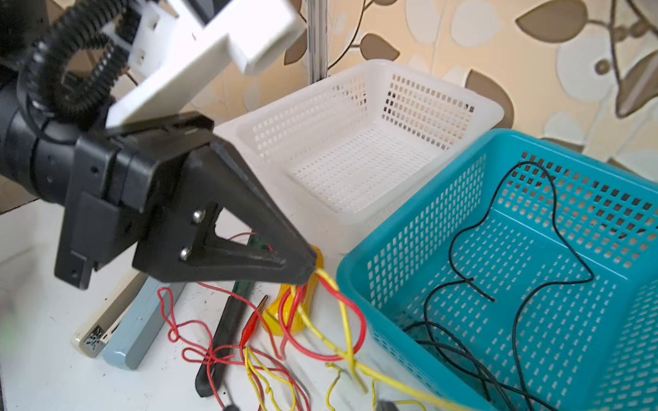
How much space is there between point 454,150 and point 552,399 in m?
0.275

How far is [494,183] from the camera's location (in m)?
0.504

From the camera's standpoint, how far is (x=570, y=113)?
50.8cm

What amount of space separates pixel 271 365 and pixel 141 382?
139mm

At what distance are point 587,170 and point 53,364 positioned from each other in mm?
658

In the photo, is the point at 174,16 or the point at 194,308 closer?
the point at 174,16

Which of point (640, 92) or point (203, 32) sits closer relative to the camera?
point (203, 32)

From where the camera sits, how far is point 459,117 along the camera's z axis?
22.64 inches

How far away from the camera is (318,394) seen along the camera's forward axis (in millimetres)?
338

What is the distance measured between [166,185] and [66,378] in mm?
350

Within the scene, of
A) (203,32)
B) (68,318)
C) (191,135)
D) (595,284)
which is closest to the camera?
(203,32)

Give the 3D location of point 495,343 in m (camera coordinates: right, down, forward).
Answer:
(0.182, 0.144, 0.380)

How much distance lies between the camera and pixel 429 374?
25.4cm

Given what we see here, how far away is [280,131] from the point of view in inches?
21.87

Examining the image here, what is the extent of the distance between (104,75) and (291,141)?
43.1 cm

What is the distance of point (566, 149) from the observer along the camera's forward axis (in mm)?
452

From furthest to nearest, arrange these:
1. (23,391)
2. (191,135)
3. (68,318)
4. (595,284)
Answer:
(595,284)
(68,318)
(23,391)
(191,135)

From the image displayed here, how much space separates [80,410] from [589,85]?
702mm

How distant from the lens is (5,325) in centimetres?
38.3

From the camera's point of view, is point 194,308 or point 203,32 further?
point 194,308

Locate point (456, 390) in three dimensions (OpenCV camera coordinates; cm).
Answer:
(9.3, 12.7, 24.7)

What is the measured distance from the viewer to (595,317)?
40.3cm

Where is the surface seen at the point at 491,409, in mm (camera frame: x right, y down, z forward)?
(113, 134, 238)
